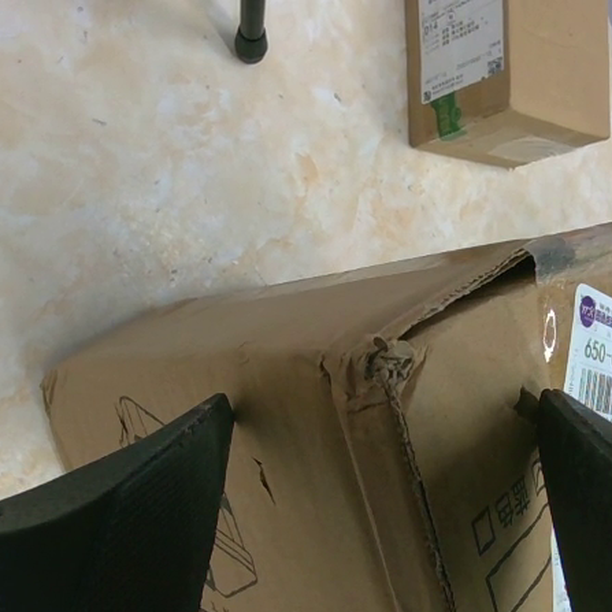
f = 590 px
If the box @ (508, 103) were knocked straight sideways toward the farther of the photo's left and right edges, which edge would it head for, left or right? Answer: Left
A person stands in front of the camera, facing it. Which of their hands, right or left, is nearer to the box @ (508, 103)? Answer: Left
